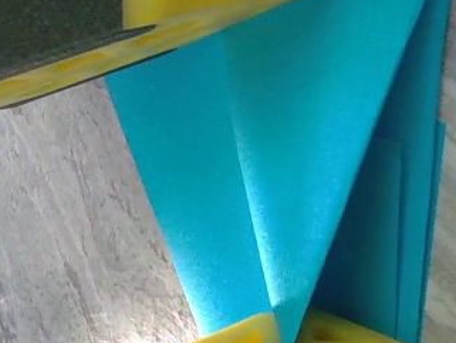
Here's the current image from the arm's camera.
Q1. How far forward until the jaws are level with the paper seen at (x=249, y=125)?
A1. 0.022 m ahead.

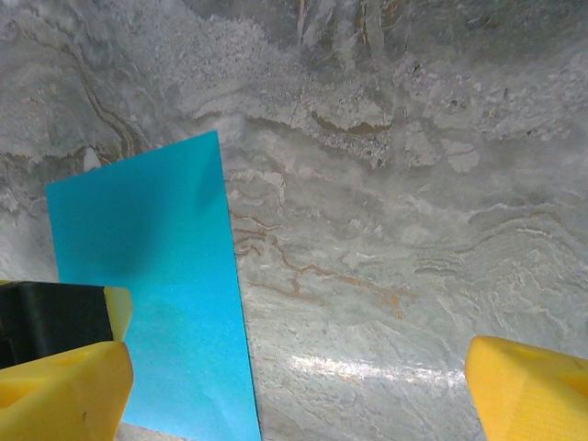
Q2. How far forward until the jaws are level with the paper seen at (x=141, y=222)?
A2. 0.155 m ahead.

